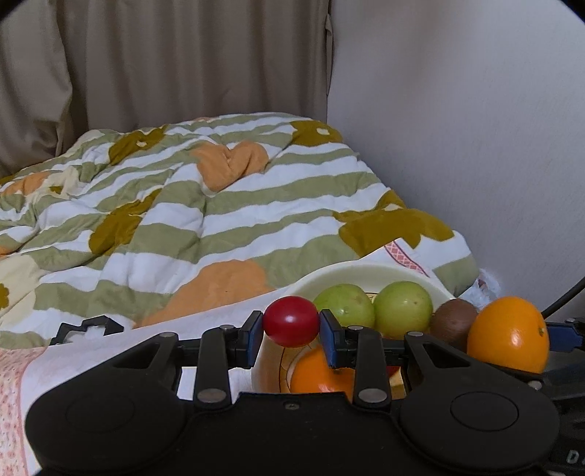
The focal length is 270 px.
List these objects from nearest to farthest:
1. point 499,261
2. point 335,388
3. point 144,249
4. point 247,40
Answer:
point 335,388, point 144,249, point 499,261, point 247,40

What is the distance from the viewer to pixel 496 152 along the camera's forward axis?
0.498 meters

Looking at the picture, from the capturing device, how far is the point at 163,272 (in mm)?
458

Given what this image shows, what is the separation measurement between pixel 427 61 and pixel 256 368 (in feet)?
2.799

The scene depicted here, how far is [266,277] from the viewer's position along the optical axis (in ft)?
1.457

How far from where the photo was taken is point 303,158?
2.527 ft

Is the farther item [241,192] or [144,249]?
[241,192]

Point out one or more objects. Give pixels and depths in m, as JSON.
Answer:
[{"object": "red cherry tomato", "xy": [291, 321], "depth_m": 0.144}]

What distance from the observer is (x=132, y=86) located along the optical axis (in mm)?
861

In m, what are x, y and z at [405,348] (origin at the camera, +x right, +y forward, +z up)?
(0.044, 0.096, -0.036)

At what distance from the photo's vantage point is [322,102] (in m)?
1.121

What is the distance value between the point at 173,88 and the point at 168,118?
0.148 metres

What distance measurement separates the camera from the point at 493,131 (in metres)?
0.483

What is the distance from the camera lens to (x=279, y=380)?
18.8 cm

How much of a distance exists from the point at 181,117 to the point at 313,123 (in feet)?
1.989

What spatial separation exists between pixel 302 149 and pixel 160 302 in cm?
61.7

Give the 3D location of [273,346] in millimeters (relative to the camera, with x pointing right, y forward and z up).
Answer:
(-15, 196, -68)

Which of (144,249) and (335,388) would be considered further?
(144,249)
